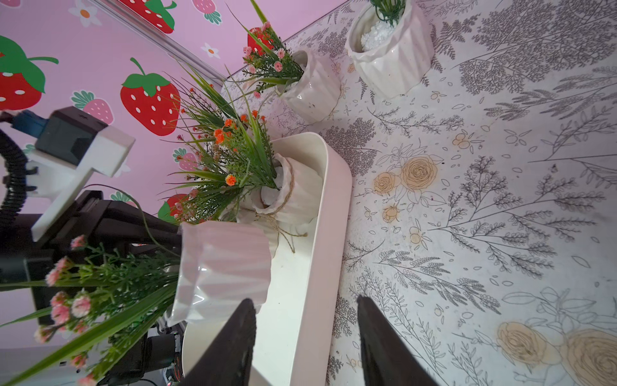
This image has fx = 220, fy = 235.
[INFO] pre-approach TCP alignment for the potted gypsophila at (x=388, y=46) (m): 0.092 to the right, then 0.114 up
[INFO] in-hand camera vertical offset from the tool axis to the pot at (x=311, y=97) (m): 0.056 up
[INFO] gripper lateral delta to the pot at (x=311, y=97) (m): 0.008 to the right
